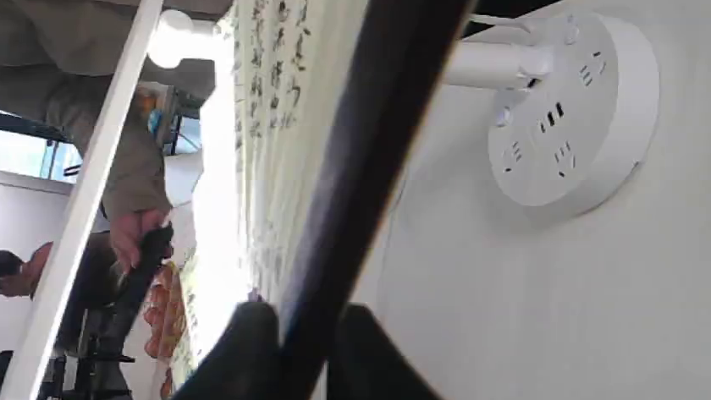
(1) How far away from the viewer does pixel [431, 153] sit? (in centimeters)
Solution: 76.5
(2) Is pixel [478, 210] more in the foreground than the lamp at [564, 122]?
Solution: No.
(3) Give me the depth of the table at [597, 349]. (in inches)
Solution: 20.2
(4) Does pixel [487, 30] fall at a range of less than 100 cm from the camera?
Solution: Yes.
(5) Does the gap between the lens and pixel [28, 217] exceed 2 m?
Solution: Yes.
